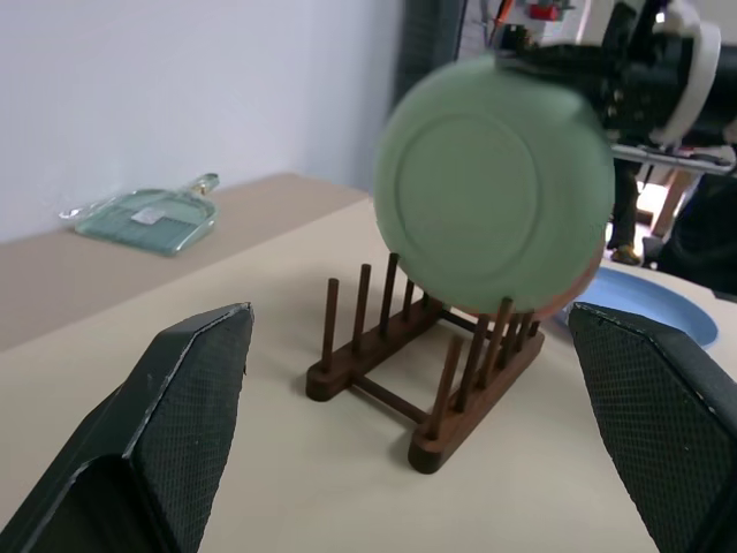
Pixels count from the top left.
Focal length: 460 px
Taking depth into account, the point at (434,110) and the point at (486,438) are twenty-three centimetres apart.
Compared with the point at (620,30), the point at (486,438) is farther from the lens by five centimetres.
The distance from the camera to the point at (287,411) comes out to thirty-two centimetres.
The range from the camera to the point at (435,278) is thirty-six centimetres.
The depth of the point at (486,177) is thirty-one centimetres.
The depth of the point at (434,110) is thirty-one centimetres.
